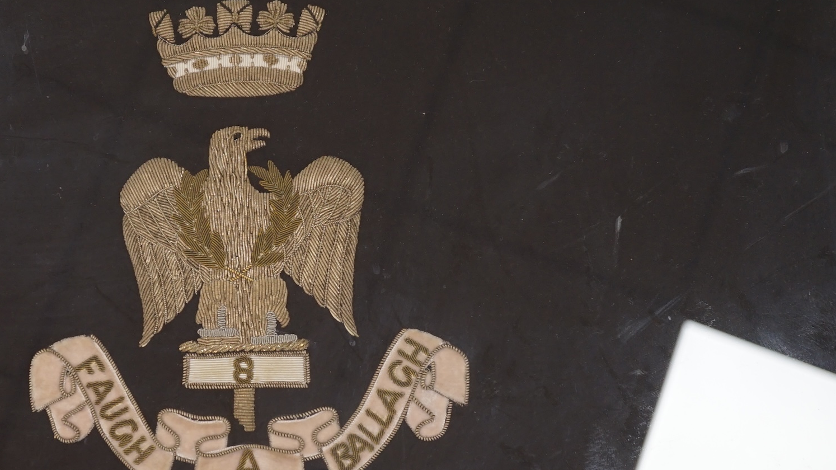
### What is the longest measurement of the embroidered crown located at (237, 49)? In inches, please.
3.5

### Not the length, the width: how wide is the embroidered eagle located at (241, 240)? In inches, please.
5.1

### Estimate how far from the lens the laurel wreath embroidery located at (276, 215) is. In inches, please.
26.3

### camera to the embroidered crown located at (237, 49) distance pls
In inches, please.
26.6

